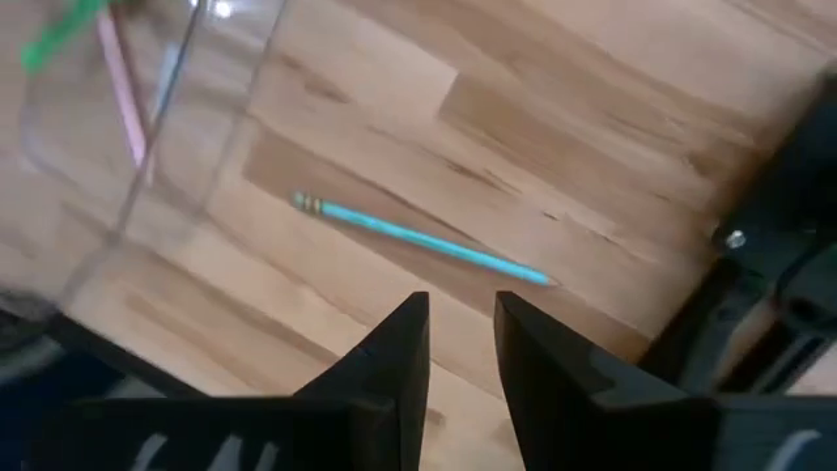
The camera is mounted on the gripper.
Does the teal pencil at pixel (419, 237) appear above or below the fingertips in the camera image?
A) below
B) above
B
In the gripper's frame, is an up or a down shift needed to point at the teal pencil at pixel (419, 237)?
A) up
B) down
B
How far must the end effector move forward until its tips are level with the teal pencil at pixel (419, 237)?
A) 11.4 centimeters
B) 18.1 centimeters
B
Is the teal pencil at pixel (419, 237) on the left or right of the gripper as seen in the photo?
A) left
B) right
A
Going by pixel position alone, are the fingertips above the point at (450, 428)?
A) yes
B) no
A
